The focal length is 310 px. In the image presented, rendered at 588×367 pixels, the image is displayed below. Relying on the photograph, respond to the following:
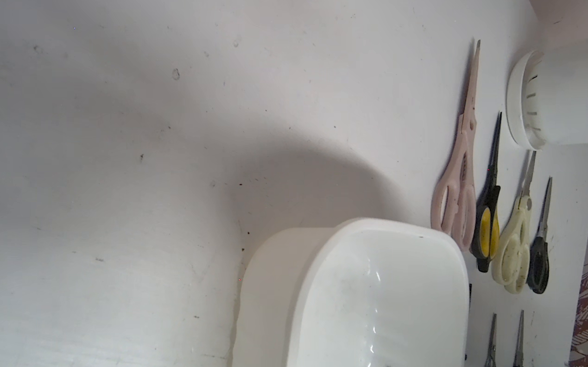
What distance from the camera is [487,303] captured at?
0.427 metres

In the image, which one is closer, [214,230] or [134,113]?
[134,113]

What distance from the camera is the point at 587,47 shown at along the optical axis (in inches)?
16.30

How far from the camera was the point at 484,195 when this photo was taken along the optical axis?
1.343 feet

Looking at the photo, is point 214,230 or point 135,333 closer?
point 135,333

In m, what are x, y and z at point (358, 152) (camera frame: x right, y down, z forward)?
(0.048, -0.022, 0.266)

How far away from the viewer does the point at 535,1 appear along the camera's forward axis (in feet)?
1.798

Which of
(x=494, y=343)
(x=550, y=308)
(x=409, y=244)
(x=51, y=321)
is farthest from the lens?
(x=550, y=308)

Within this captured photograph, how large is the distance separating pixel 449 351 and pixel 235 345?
15.1 cm

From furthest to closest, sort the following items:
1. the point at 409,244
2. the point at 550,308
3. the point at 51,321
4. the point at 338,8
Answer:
the point at 550,308 > the point at 338,8 > the point at 409,244 > the point at 51,321

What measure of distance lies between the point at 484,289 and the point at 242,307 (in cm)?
35.6

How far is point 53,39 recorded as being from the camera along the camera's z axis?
0.421 ft

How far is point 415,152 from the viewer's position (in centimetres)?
32.2

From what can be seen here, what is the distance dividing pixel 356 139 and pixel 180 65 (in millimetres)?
149

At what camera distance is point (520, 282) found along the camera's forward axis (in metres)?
0.473

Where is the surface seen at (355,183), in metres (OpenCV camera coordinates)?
(0.046, 0.001, 0.264)

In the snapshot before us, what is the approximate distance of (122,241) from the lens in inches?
5.70

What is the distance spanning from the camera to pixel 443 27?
353mm

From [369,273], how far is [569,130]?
0.328 m

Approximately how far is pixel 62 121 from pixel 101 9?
0.055m

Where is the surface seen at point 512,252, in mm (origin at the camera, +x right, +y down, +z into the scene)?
(269, 85, 445)
